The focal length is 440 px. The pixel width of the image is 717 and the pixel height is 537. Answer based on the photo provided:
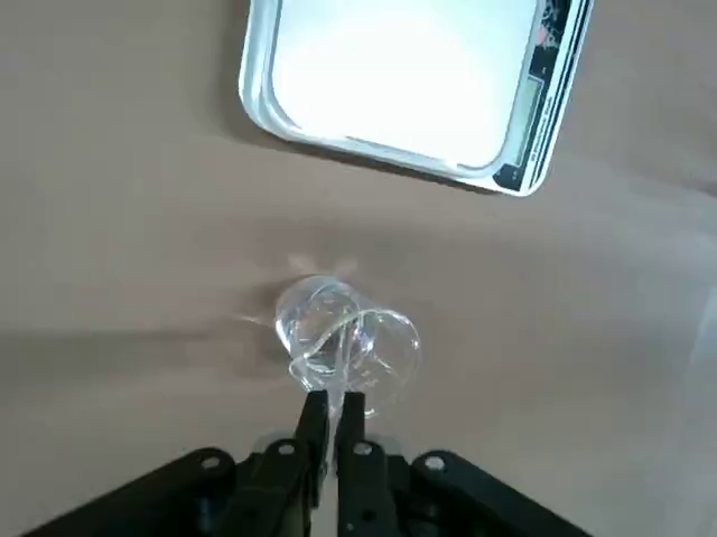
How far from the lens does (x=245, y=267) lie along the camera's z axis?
240mm

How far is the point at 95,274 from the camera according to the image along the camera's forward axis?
0.687 feet

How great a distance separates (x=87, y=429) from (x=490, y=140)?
0.268 metres

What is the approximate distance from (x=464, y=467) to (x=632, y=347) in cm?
40.3

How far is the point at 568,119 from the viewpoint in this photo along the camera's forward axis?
313mm

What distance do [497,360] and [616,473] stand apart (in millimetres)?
260

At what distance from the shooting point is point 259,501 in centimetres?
8.2

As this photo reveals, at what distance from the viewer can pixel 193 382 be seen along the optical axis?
0.799 ft

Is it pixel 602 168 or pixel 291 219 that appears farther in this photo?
pixel 602 168

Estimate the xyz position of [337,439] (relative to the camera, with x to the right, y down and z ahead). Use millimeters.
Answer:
(-6, 46, 122)

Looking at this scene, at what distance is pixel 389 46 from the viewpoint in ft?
0.674

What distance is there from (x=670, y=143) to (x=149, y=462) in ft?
1.513

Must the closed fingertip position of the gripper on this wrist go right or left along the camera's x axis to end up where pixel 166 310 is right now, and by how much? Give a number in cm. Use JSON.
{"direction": "left", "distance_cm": 9.4}

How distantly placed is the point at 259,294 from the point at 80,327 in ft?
0.292

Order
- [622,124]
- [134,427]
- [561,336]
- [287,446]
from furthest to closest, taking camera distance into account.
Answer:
[561,336] > [622,124] > [134,427] > [287,446]

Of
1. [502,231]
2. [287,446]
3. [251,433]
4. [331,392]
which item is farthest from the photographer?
[502,231]

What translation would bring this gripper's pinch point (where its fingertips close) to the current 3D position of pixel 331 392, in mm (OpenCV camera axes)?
(-11, 27, 132)

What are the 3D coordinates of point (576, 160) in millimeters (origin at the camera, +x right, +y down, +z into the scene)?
(163, -87, 327)

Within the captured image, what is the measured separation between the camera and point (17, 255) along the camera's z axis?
7.64 inches

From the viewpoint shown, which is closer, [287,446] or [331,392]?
[287,446]

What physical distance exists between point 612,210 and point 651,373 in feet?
0.668

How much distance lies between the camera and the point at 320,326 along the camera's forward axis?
0.309 meters

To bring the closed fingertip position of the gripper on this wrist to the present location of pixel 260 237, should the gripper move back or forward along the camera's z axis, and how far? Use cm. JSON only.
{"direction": "forward", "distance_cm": 8.3}

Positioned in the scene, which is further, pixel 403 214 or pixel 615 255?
pixel 615 255

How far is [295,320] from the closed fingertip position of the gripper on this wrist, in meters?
0.096

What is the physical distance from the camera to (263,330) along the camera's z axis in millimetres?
254

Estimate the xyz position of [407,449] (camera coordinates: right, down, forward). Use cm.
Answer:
(3.5, 13.2, 32.7)
